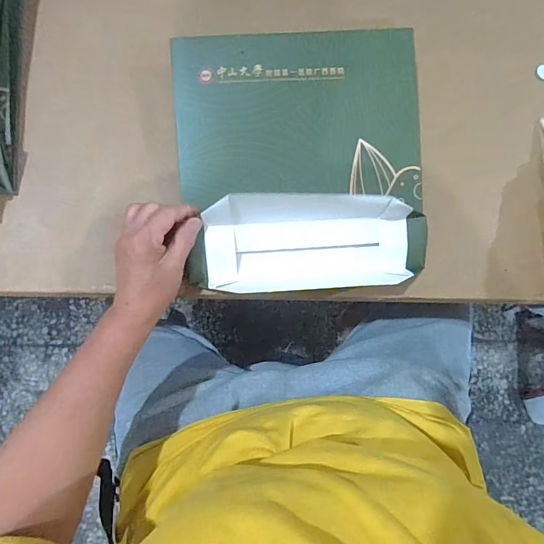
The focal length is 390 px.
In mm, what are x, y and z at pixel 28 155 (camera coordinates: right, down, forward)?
(-272, -130, 434)

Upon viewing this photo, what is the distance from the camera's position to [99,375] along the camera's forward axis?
0.341 meters

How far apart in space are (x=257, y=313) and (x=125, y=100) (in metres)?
0.737

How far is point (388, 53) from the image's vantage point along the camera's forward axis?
42.5 cm

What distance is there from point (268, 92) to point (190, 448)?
1.258 feet

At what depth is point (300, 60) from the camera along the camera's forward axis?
0.424 metres

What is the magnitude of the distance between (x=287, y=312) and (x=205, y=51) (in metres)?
0.772

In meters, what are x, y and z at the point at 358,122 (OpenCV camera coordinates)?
(0.096, -0.165, 0.430)

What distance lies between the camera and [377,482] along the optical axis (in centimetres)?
24.0

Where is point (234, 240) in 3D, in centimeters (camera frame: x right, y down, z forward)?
(-4.1, -3.4, 42.5)

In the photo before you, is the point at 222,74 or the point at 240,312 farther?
the point at 240,312

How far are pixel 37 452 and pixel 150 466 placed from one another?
0.138m

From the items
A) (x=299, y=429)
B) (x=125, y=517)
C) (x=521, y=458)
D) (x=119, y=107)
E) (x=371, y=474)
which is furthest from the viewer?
(x=521, y=458)

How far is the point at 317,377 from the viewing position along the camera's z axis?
48.5 centimetres

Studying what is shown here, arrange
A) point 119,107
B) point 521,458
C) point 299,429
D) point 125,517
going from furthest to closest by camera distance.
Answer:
point 521,458
point 119,107
point 125,517
point 299,429

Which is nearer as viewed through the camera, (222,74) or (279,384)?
(222,74)

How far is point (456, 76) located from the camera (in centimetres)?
46.8

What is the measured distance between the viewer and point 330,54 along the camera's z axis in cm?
42.6

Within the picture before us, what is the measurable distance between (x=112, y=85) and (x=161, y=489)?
0.439 m

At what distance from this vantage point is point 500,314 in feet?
3.757

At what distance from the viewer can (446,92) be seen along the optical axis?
1.540 feet

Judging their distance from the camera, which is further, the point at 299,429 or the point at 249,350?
the point at 249,350

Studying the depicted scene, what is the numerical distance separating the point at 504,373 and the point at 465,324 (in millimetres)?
682
